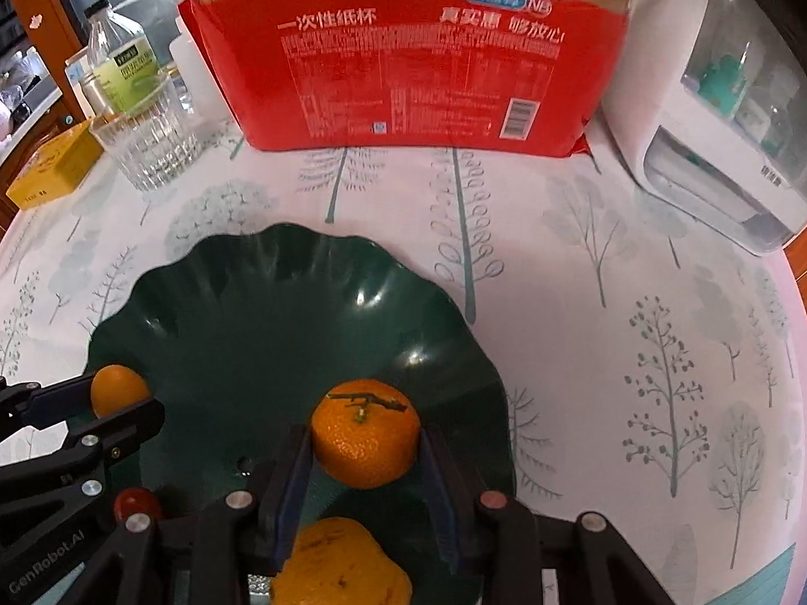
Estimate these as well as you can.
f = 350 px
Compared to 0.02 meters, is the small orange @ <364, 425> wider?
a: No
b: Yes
b

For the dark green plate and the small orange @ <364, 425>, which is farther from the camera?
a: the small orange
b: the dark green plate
b

